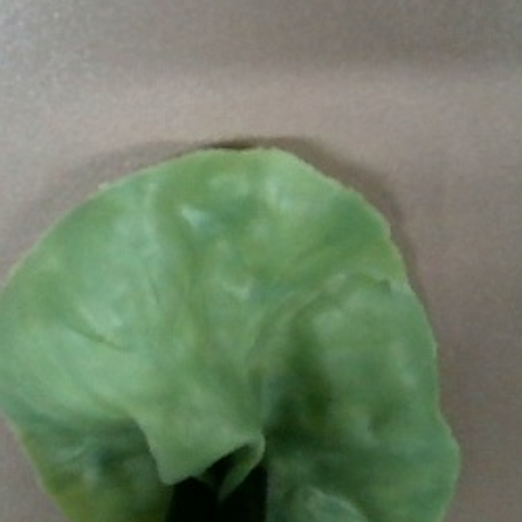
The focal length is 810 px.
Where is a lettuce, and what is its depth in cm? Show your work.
Position in the image: (220, 307)
Endpoints: (41, 473), (419, 307)
Span in the image = √((419 − 41)² + (473 − 307)²) = 413 px
True span ≈ 7.4 cm
Depth = focal length × true span / span in the image = 810 × 7.4 / 413 = 14.5 cm
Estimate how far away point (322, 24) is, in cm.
13.0
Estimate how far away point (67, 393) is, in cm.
13.6
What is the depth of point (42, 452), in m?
0.14
